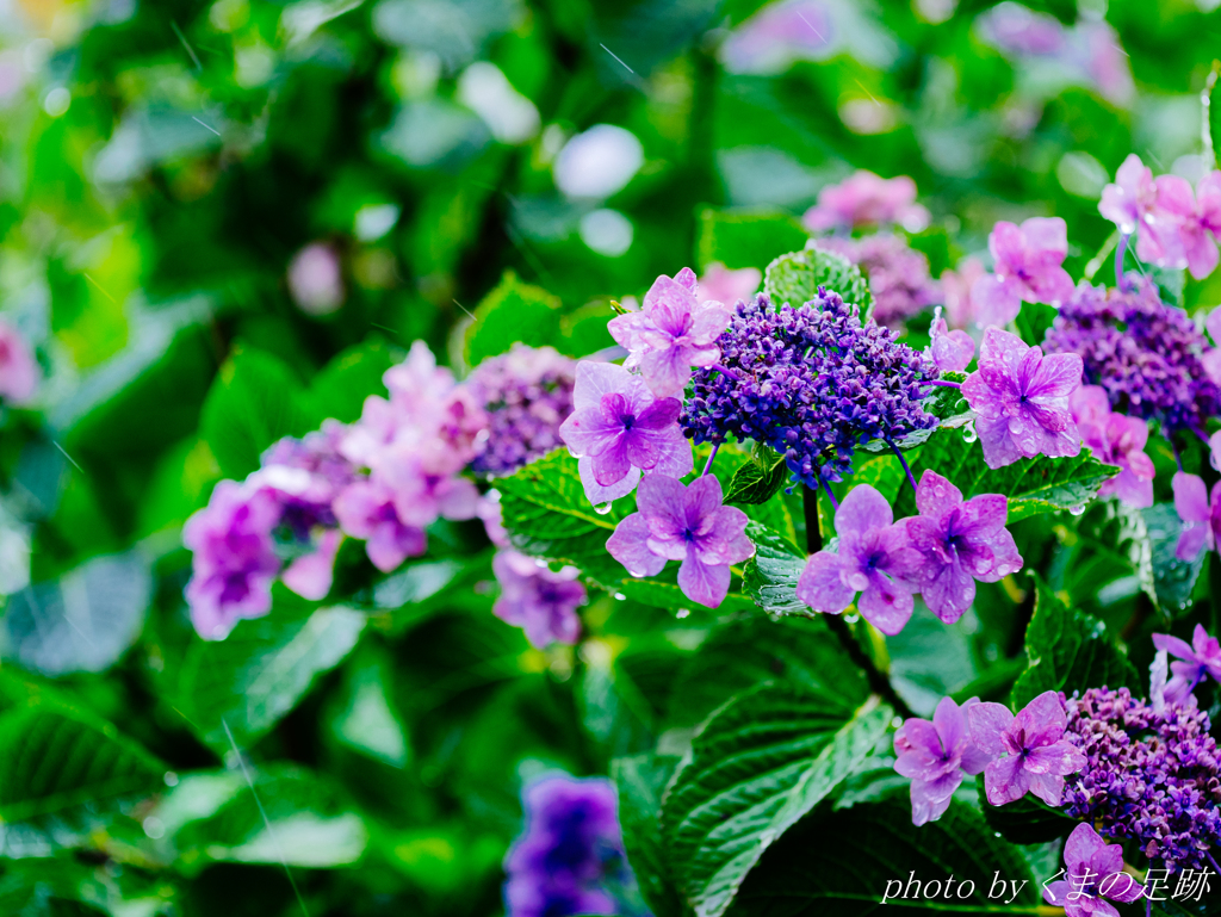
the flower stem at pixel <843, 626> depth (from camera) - 0.369 metres
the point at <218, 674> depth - 0.509 metres
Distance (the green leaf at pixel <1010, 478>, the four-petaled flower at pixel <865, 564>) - 0.058 metres
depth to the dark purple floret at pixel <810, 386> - 0.325 metres
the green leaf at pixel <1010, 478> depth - 0.359 metres
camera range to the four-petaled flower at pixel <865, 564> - 0.327 metres
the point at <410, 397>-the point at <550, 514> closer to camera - the point at <550, 514>
